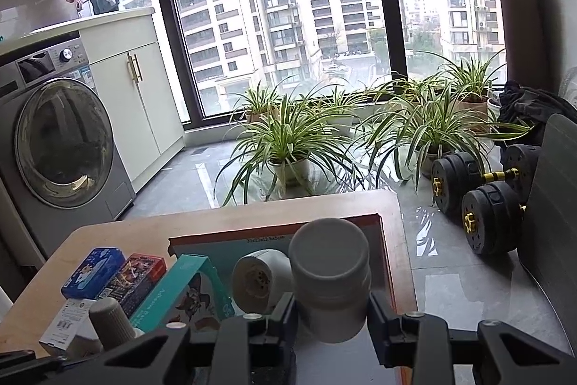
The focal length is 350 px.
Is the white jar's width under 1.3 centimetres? No
